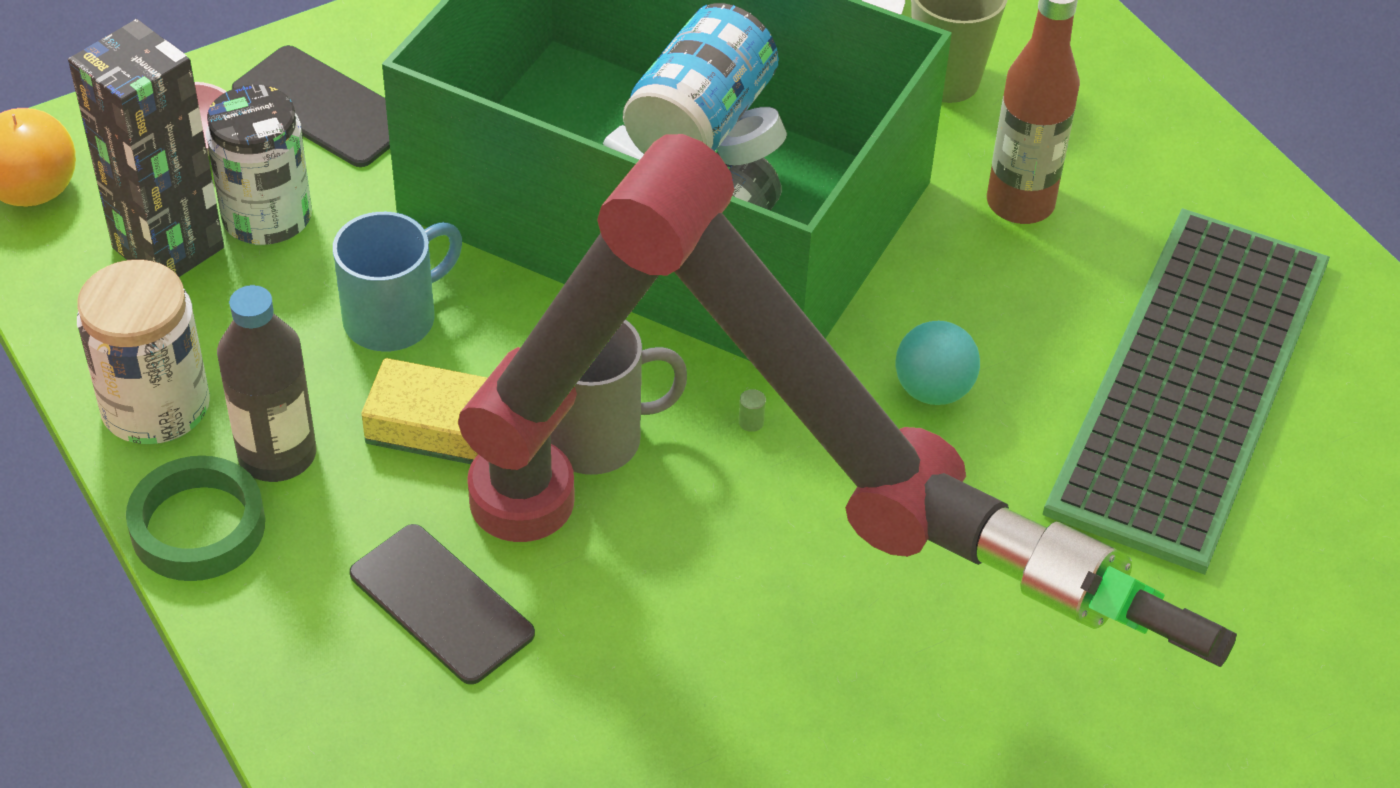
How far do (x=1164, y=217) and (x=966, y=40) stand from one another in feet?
0.752

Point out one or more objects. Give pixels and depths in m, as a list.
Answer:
- keyboard [1188, 391]: 1.870 m
- jar [258, 164]: 1.886 m

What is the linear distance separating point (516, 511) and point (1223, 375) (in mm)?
580

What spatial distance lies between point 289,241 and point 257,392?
278 millimetres

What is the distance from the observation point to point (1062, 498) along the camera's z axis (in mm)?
1792

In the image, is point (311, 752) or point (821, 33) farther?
point (821, 33)

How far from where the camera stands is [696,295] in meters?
1.498

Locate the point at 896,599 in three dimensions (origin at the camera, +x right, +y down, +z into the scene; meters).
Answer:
(0.146, 0.153, 1.747)

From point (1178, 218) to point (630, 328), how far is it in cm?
52.1

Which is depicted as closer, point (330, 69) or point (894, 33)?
point (894, 33)

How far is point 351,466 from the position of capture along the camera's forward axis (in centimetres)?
181.4

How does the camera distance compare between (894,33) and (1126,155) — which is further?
(1126,155)

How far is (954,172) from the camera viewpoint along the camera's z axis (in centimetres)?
204.4

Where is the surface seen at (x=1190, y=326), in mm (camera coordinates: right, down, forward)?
(400, -55, 1915)

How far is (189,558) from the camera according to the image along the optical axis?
1724 millimetres

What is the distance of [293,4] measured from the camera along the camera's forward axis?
350.0 centimetres

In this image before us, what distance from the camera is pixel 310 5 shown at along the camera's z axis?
3.500 meters

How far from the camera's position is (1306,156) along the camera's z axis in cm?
335.0
